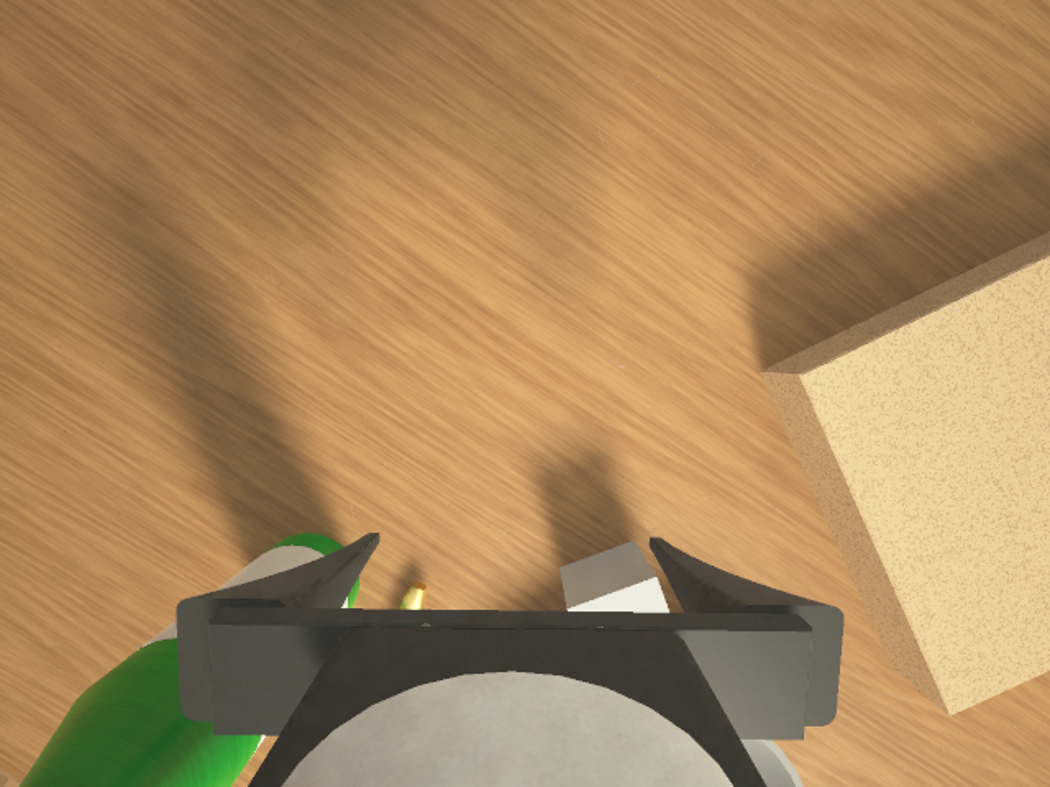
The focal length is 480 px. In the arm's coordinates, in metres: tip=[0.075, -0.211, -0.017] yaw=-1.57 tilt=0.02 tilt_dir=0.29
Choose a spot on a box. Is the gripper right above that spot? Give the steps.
Box: pixel (940, 473)
Spot straight below the gripper: (516, 493)
Error right in the picture ≈ 0.167 m
Error up in the picture ≈ 0.022 m
Picture right, in the arm's axes = (cos(yaw), sin(yaw)) = (cos(-1.57), sin(-1.57)) = (0.001, -1.000)
Picture up, in the arm's axes = (-sin(yaw), cos(yaw)) = (1.000, 0.001)
Move = error right × picture right + error up × picture up = 0.167 × (0.001, -1.000) + 0.022 × (1.000, 0.001) = (0.022, -0.167) m
Goal = tip + move = (0.075, -0.211) + (0.022, -0.167) = (0.097, -0.378) m
Distance to move = √(0.022² + (-0.167)²) = 0.168 m
Lined up (within 0.02 m)? 0.168 ≥ 0.02, so no
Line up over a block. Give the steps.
Block: pixel (612, 582)
Spot straight below the gripper: (516, 493)
Error right in the picture ≈ 0.040 m
Error up in the picture ≈ -0.027 m
Picture right, in the arm's axes = (cos(yaw), sin(yaw)) = (cos(-1.57), sin(-1.57)) = (0.001, -1.000)
Picture up, in the arm's axes = (-sin(yaw), cos(yaw)) = (1.000, 0.001)
Move = error right × picture right + error up × picture up = 0.040 × (0.001, -1.000) + (-0.027) × (1.000, 0.001) = (-0.027, -0.040) m
Goal = tip + move = (0.075, -0.211) + (-0.027, -0.040) = (0.048, -0.251) m
Distance to move = √((-0.027)² + (-0.040)²) = 0.048 m
Lined up before the move (within 0.02 m)? 0.048 ≥ 0.02, so no
